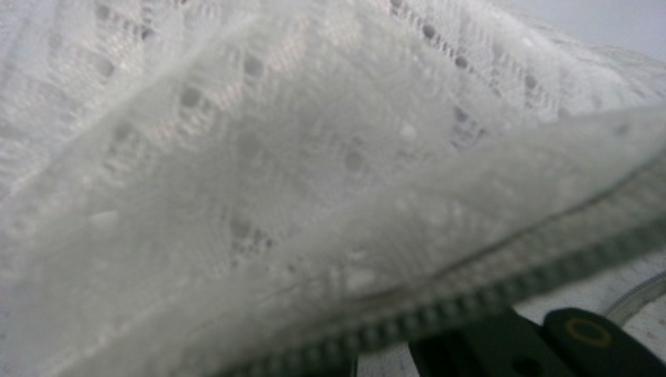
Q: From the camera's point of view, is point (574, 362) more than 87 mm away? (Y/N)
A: N
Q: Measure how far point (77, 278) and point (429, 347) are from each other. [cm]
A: 9.3
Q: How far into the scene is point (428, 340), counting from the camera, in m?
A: 0.060
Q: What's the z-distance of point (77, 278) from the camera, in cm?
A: 9.2
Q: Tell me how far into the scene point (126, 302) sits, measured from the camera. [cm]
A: 8.7
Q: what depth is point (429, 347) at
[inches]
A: 2.3
